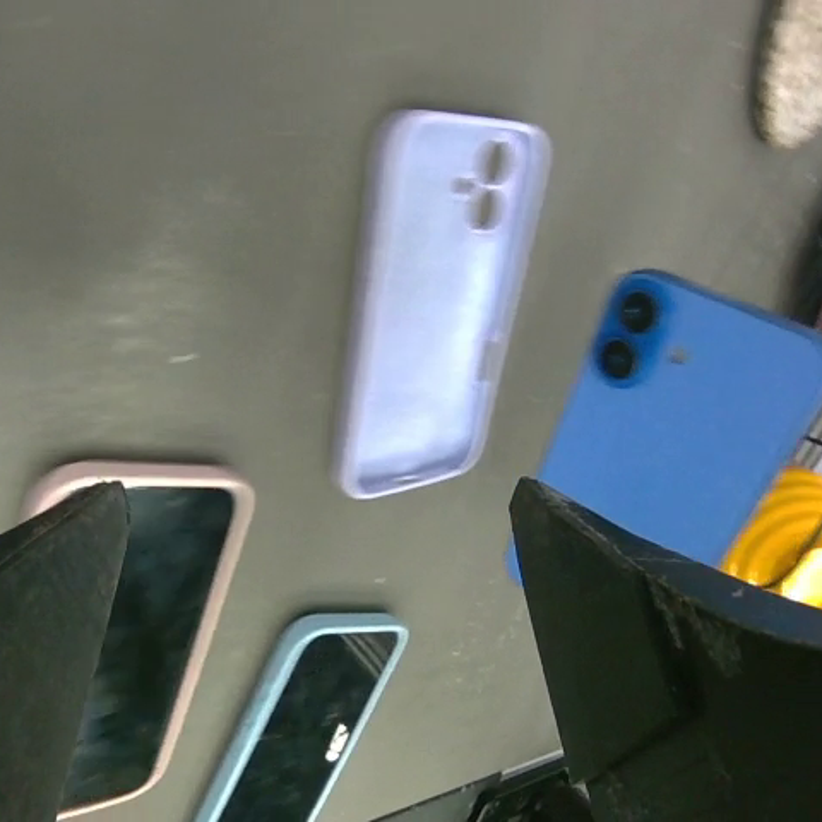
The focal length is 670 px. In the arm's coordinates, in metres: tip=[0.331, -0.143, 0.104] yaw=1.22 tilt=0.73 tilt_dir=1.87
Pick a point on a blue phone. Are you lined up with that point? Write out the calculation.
Blue phone: at (701, 389)
Going straight down, the gripper lands at: (156, 370)
Offset right in the picture ~ 0.139 m
Offset up in the picture ~ -0.005 m
Picture right, in the arm's axes = (cos(yaw), sin(yaw)) = (cos(1.22), sin(1.22)) = (0.344, 0.939)
Picture up, in the arm's axes = (-sin(yaw), cos(yaw)) = (-0.939, 0.344)
Move = offset right * picture right + offset up * picture up = 0.139 * (0.344, 0.939) + (-0.005) * (-0.939, 0.344) = (0.053, 0.129) m
Target = tip + move = (0.331, -0.143) + (0.053, 0.129) = (0.384, -0.014) m
Length of the move = sqrt(0.053**2 + 0.129**2) = 0.139 m
Lined up (within 0.02 m)? 0.139 >= 0.02, so no
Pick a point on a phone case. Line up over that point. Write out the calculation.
Phone case: at (458, 178)
Going straight down, the gripper lands at: (156, 370)
Offset right in the picture ~ 0.122 m
Offset up in the picture ~ 0.050 m
Picture right, in the arm's axes = (cos(yaw), sin(yaw)) = (cos(1.22), sin(1.22)) = (0.344, 0.939)
Picture up, in the arm's axes = (-sin(yaw), cos(yaw)) = (-0.939, 0.344)
Move = offset right * picture right + offset up * picture up = 0.122 * (0.344, 0.939) + 0.050 * (-0.939, 0.344) = (-0.005, 0.132) m
Target = tip + move = (0.331, -0.143) + (-0.005, 0.132) = (0.326, -0.011) m
Length of the move = sqrt((-0.005)**2 + 0.132**2) = 0.132 m
Lined up before moving (within 0.02 m)? 0.132 >= 0.02, so no
